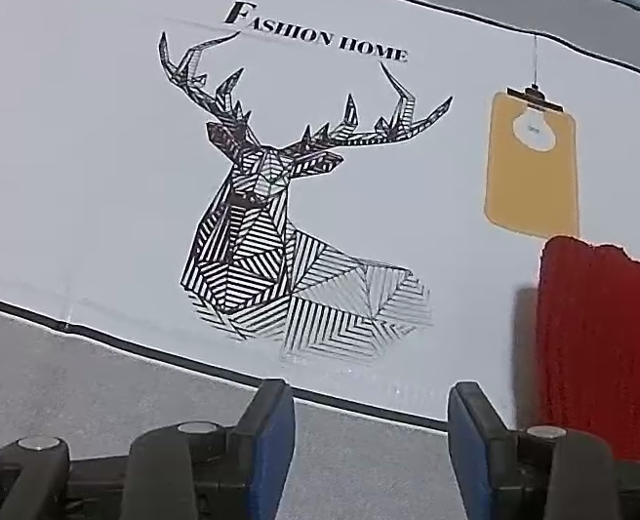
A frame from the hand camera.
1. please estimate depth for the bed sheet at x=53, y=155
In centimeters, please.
39.0
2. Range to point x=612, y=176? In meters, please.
0.442
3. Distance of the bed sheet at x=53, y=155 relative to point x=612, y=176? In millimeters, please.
344
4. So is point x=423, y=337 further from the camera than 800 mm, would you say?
No.
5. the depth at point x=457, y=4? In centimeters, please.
52.8
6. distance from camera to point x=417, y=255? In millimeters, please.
384
